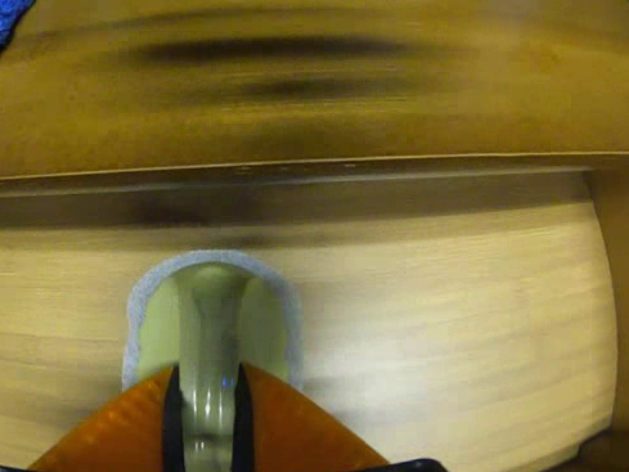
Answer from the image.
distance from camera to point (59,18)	4.4in
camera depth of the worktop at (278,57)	4.4in
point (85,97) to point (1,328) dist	6.4in
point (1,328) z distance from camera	6.8in
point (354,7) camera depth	4.9in
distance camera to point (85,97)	4.0in
